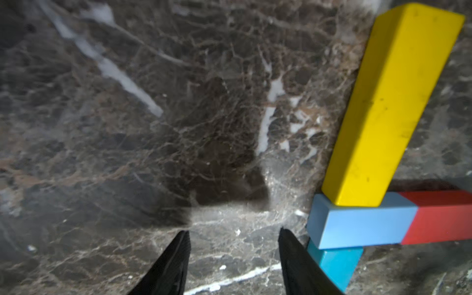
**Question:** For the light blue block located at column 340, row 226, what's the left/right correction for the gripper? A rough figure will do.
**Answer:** That's 6 centimeters right.

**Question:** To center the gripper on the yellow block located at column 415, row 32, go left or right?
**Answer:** Right, no doubt.

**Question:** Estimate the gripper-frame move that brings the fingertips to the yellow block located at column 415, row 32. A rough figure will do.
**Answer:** It's 7 centimeters right, 10 centimeters up and 2 centimeters forward in the gripper's frame.

